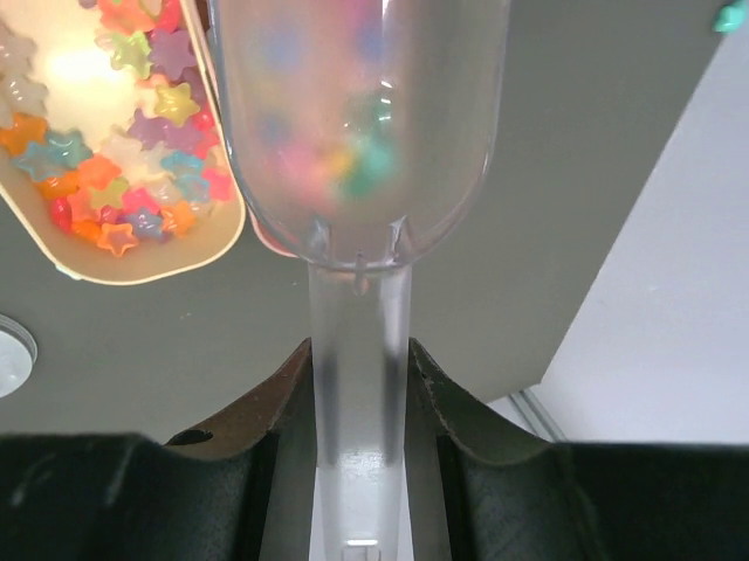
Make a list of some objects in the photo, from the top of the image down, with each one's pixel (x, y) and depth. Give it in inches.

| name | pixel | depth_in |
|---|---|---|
| colorful star bead | [171, 52] | 8.2 |
| colorful star bead | [132, 52] | 8.2 |
| colorful star bead | [22, 95] | 8.2 |
| colorful star bead | [176, 104] | 8.9 |
| colorful star bead | [26, 129] | 8.5 |
| colorful star bead | [69, 150] | 9.1 |
| colorful star bead | [38, 160] | 8.8 |
| colorful star bead | [97, 172] | 9.6 |
| colorful star bead | [220, 184] | 10.6 |
| colorful star bead | [66, 185] | 9.4 |
| colorful star bead | [112, 195] | 9.9 |
| colorful star bead | [134, 200] | 10.2 |
| colorful star bead | [81, 209] | 9.7 |
| colorful star bead | [179, 217] | 10.8 |
| colorful star bead | [145, 223] | 10.5 |
| colorful star bead | [89, 230] | 9.9 |
| colorful star bead | [116, 239] | 10.3 |
| round silver lid | [18, 347] | 11.7 |

